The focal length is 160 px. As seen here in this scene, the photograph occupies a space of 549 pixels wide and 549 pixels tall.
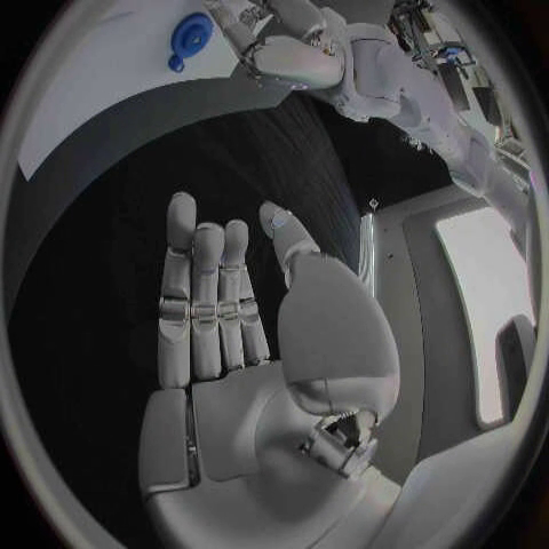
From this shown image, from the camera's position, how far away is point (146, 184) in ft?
0.76

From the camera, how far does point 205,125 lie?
12.97 inches

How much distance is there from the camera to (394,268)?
1.86m

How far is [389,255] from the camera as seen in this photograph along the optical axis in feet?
6.64

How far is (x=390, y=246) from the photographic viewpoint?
2.10 metres

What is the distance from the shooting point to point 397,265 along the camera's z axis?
1835 millimetres

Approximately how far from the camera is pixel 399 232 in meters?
2.10

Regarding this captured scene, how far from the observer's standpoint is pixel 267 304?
0.67 metres
